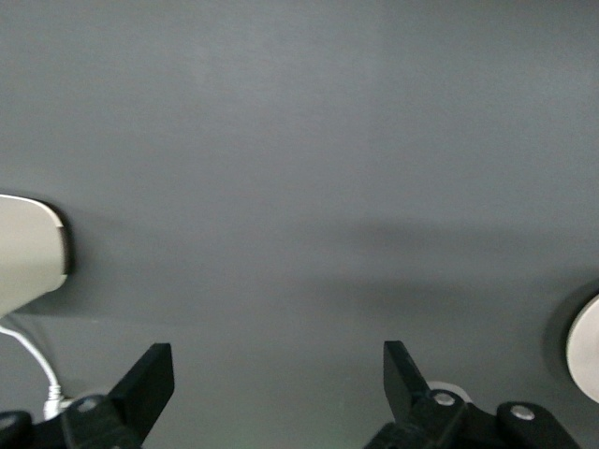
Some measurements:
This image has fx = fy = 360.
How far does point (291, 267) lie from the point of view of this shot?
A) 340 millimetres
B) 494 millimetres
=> B)
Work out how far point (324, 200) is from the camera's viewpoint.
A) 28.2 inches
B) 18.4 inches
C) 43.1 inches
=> B)
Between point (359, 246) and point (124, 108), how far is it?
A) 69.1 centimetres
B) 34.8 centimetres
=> B)
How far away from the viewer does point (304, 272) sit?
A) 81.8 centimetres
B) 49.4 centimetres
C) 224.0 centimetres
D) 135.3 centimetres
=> B)
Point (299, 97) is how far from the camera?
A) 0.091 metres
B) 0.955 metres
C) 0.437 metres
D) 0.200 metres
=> C)
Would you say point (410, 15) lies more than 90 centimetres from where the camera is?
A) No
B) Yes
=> A)
